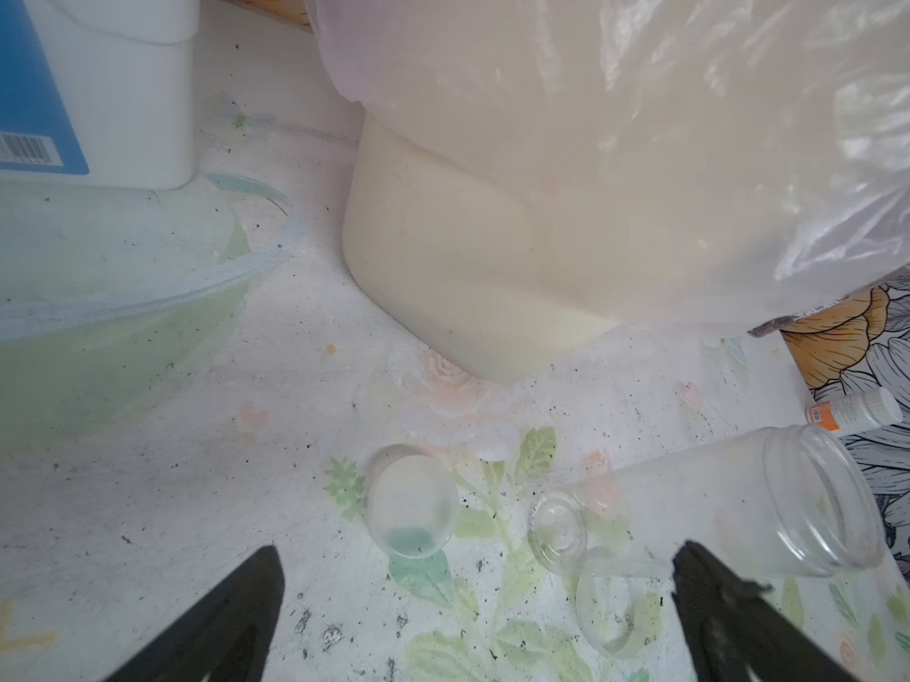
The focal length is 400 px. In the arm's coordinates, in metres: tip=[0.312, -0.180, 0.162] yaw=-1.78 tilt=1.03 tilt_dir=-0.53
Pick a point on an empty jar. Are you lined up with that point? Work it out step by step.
Empty jar: pixel (728, 492)
Spot straight below the gripper: (351, 569)
Offset right in the image: about 0.123 m
Offset up in the image: about 0.026 m
Image right, in the arm's axes = (cos(yaw), sin(yaw)) = (cos(-1.78), sin(-1.78)) = (-0.208, -0.978)
Image up, in the arm's axes = (-sin(yaw), cos(yaw)) = (0.978, -0.208)
Move = offset right * image right + offset up * image up = 0.123 * (-0.208, -0.978) + 0.026 * (0.978, -0.208) = (0.000, -0.126) m
Goal = tip + move = (0.312, -0.180) + (0.000, -0.126) = (0.312, -0.306) m
Distance to move = sqrt(0.000^2 + (-0.126)^2) = 0.126 m
Lined up (within 0.02 m)? 0.126 >= 0.02, so no
